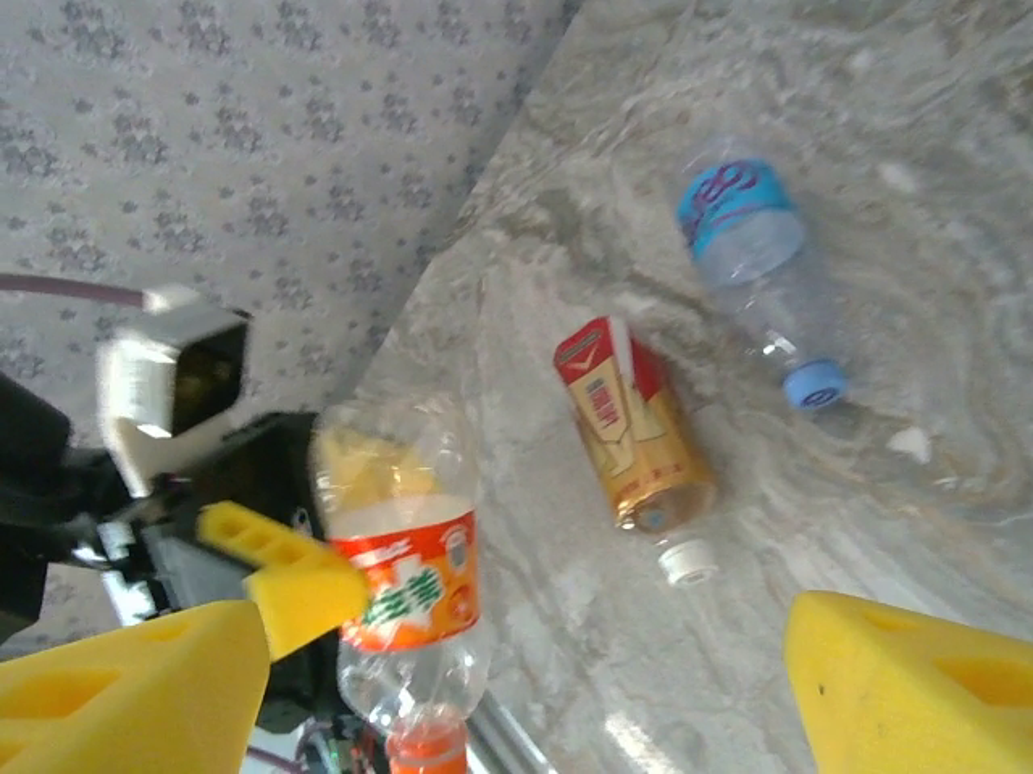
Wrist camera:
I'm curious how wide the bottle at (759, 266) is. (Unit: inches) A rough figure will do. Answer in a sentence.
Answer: It measures about 3 inches.
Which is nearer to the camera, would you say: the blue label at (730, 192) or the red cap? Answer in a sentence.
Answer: The nearer one is the red cap.
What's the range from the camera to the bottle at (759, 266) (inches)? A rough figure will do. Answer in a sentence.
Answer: I'd say 15 inches.
